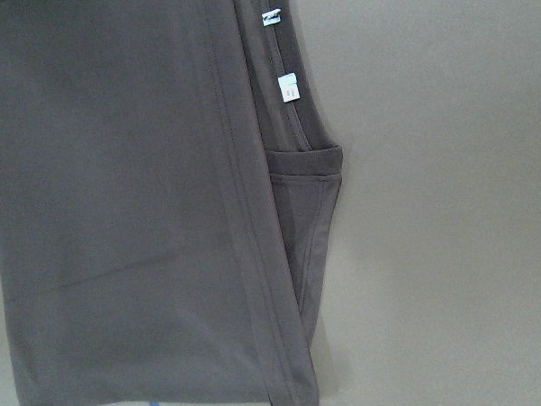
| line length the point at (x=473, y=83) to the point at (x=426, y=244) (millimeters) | 108 |
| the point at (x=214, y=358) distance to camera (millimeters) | 332 |
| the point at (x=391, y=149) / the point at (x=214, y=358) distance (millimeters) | 210 |
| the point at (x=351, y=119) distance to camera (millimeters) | 290 |
